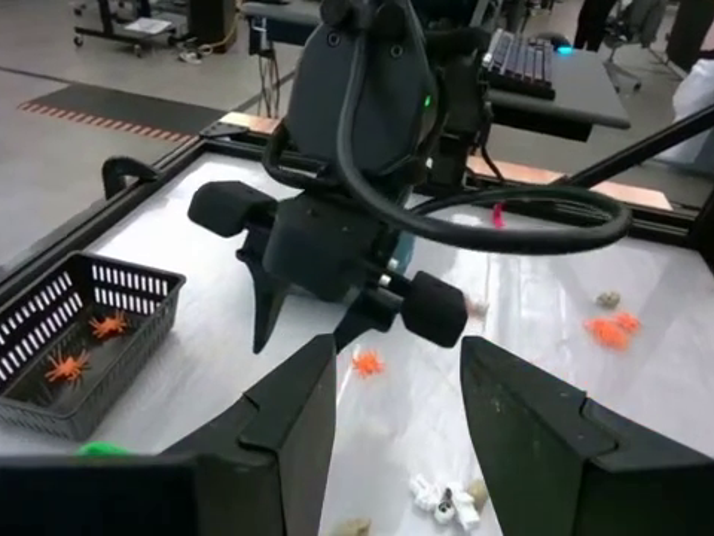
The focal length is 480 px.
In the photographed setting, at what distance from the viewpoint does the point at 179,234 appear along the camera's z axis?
1.826ft

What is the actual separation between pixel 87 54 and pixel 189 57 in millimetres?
785

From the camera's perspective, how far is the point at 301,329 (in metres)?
0.45

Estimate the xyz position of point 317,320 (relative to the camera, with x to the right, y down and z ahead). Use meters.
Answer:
(-0.038, 0.051, 0.464)

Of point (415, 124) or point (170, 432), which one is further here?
point (170, 432)

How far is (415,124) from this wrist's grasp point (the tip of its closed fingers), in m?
0.13

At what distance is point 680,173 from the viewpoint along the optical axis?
9.440 feet

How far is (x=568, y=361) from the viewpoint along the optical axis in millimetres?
452

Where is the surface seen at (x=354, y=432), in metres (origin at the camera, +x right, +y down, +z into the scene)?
(-0.002, 0.126, 0.368)

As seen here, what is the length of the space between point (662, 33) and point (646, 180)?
3.01 m

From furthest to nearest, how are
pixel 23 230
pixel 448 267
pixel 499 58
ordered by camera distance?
pixel 23 230 > pixel 499 58 > pixel 448 267

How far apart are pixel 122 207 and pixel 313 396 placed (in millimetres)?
572

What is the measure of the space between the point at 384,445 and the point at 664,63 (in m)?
5.64

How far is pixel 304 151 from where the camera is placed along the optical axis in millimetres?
211

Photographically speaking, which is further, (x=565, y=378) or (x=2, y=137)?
(x=2, y=137)

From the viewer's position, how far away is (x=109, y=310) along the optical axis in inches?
17.24

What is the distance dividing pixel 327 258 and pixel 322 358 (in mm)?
142

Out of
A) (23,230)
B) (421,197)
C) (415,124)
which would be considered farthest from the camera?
(23,230)

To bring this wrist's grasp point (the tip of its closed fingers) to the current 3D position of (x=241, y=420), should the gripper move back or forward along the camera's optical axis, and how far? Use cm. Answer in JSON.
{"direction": "back", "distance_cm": 4.3}

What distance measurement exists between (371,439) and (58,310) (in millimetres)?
288

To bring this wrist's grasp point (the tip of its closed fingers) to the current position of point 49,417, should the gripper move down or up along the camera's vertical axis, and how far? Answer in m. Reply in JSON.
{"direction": "down", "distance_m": 0.074}

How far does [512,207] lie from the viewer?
67.0 centimetres

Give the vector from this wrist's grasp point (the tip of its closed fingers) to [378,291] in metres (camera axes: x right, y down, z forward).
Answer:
(0.003, -0.007, 0.174)

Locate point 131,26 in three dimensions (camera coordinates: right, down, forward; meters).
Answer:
(-1.860, -1.994, 3.957)

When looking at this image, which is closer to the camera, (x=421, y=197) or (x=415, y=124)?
(x=415, y=124)

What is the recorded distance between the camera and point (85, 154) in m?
2.48

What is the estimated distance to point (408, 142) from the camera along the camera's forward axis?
20.9cm
